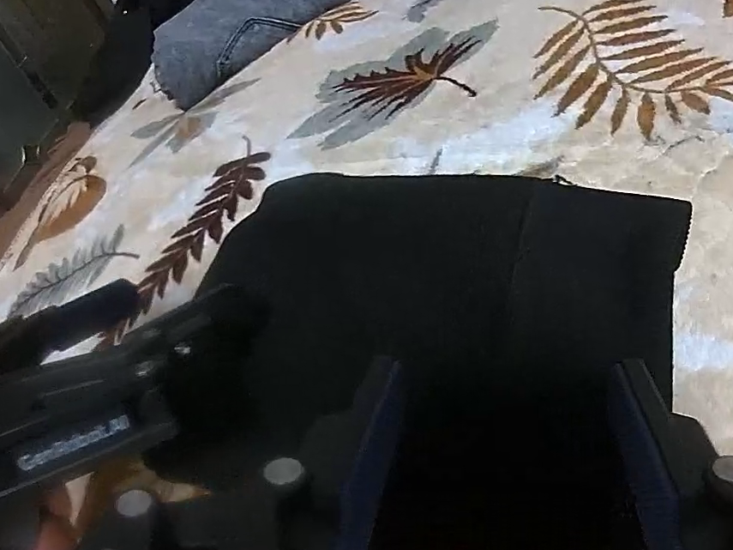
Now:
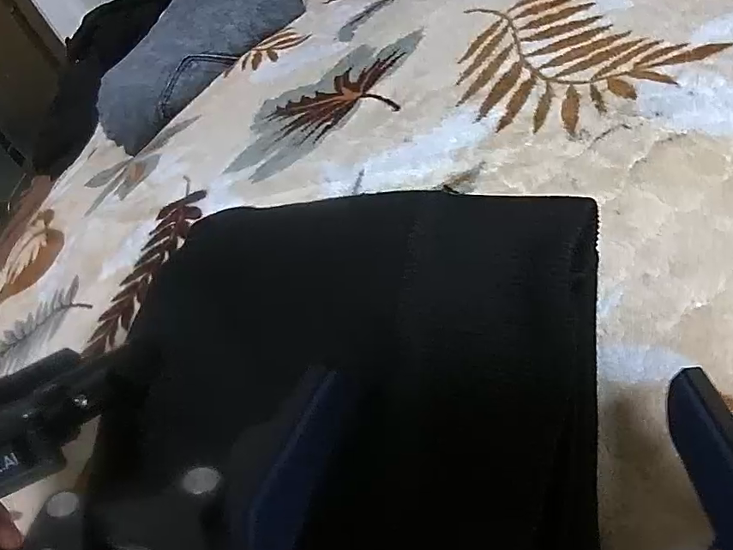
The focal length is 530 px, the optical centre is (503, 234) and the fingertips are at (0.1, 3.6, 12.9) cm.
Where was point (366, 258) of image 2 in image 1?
[478, 234]
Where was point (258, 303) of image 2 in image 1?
[358, 266]
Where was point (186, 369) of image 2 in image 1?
[274, 325]
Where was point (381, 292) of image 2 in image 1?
[493, 266]
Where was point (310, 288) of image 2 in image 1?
[417, 257]
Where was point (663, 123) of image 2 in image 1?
out of view
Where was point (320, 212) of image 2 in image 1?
[426, 186]
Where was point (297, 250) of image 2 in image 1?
[401, 220]
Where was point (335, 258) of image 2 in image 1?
[445, 231]
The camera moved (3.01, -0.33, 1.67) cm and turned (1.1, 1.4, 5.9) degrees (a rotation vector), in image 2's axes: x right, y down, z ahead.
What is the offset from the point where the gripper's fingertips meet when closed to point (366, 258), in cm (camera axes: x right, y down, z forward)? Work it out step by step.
In image 1: (478, 234)
Lens distortion: small
Corrected for the turn = (478, 234) rotated by (-1.1, -1.4, -5.9) degrees = (466, 247)
Parallax in x = 466 - 366 = 100 px
Pixels from centre = 466 - 503 = -37 px
Depth = (focal length * move right - pixels from centre * move ahead) / parallax = (530 * 3.01 - (-37) * 1.67) / 100 = (1595.3 - (-61.79)) / 100 = 1657.09 / 100 = 16.6 cm
Right of the camera = (x - centre x) * depth / focal length = (366 - 503) * 16.6 / 530 = -4.3 cm
Down from the camera = (y - centre y) * depth / focal length = (258 - 234) * 16.6 / 530 = 0.8 cm
Offset = (right, down, depth) - fingertips = (-4.3, 0.8, 16.6) - (0.1, 3.6, 12.9) = (-4.4, -2.8, 3.7) cm
Would closing now pinch that exact spot? no
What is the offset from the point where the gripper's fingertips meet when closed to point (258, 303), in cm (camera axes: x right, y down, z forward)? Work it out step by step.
In image 1: (358, 266)
Lens distortion: too large to triangulate
Depth: about 17.3 cm
Right of the camera: about -8.7 cm
Down from the camera: about 2.4 cm
Offset = (right, down, depth) - fingertips = (-8.7, 2.4, 17.3) - (0.1, 3.6, 12.9) = (-8.8, -1.2, 4.4) cm
Would closing now pinch that exact spot? no
